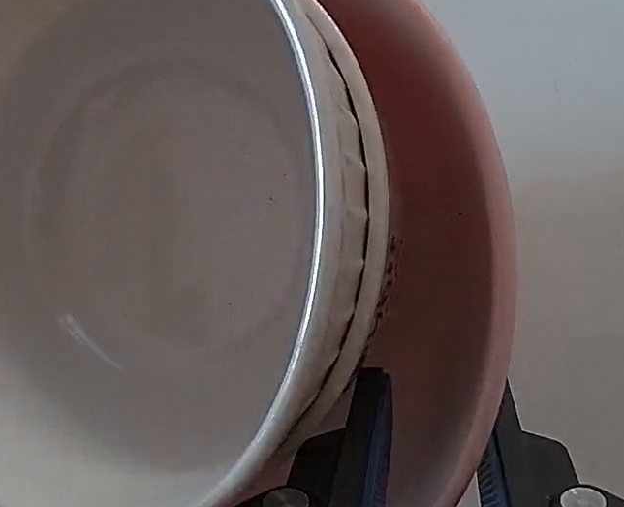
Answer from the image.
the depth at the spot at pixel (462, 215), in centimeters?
10.4 centimeters
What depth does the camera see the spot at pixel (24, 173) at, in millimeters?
147 millimeters
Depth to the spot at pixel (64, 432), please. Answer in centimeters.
13.3 centimeters
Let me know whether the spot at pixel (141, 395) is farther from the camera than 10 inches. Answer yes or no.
no
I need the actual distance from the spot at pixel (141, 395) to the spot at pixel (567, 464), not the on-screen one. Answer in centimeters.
10.5 centimeters
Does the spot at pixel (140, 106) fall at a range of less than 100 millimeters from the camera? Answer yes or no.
no
